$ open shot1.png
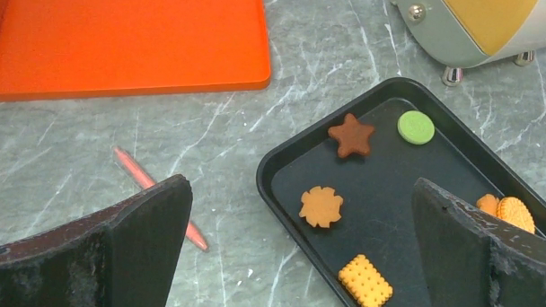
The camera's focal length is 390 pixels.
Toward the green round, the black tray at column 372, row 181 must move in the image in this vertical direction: up.
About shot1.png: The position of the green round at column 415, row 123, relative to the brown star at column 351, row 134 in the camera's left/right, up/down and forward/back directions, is 0.08 m right, 0.01 m up and 0.03 m forward.
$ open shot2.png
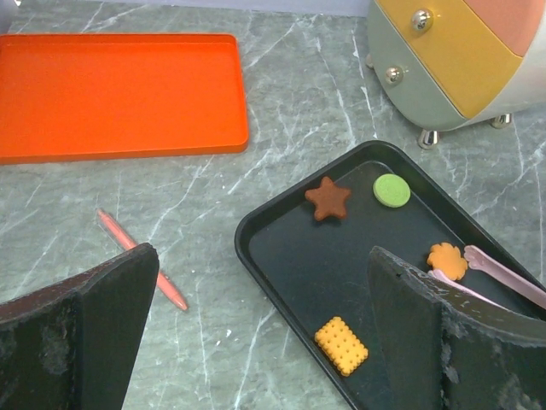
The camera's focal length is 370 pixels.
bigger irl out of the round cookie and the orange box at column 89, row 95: the orange box
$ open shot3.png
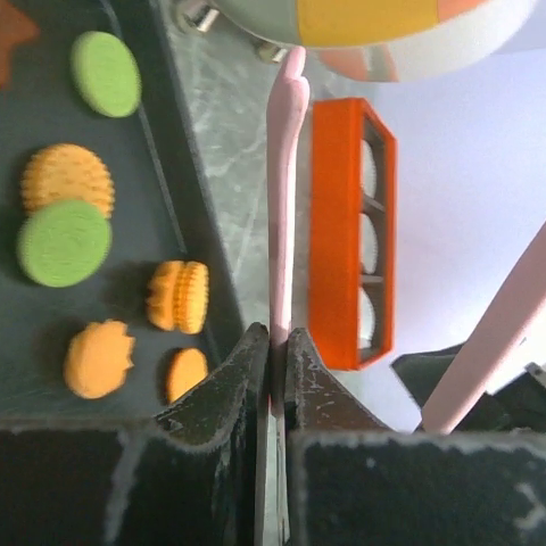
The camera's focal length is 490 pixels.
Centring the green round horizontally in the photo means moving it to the right.
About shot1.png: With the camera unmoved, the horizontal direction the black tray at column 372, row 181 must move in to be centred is left.
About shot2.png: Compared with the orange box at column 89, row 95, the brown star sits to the right in the photo.
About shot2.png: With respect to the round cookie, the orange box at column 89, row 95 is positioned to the left in the frame.
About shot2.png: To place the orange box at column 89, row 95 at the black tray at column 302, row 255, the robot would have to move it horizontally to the right in the image.
